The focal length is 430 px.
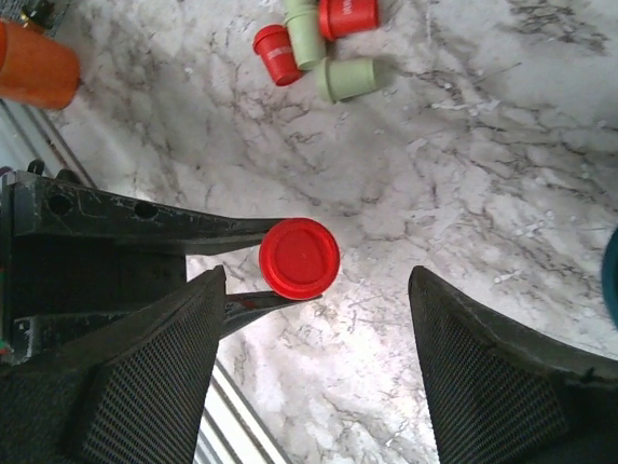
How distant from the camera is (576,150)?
0.27m

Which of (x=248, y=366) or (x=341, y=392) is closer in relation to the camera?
(x=341, y=392)

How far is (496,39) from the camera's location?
0.29m

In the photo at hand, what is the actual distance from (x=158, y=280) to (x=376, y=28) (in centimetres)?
25.9

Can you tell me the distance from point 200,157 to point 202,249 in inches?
9.25

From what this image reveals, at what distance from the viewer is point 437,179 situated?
1.014 ft

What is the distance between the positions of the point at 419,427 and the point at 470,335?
257 millimetres

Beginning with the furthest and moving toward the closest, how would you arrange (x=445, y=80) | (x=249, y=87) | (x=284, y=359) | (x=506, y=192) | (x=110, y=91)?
(x=110, y=91) > (x=249, y=87) > (x=284, y=359) > (x=445, y=80) > (x=506, y=192)

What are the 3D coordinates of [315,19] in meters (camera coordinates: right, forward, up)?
(0.005, 0.336, 0.170)

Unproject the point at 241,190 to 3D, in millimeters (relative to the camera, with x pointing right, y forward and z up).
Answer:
(-63, 397, 39)

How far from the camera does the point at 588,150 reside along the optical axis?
0.26m

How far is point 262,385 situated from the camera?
376 millimetres

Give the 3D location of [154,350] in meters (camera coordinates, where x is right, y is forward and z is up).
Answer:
(-0.031, 0.086, -0.024)

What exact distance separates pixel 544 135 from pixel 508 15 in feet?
0.30

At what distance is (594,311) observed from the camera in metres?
0.26

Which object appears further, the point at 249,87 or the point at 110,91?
the point at 110,91

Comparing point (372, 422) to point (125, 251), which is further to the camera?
point (372, 422)

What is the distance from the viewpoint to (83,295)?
0.17m

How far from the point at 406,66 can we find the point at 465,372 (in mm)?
286

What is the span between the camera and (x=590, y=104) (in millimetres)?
263

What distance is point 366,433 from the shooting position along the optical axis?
327 mm

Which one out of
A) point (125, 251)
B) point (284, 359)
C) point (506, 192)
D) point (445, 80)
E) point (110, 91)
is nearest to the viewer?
point (125, 251)

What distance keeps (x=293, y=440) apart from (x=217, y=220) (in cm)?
24.9
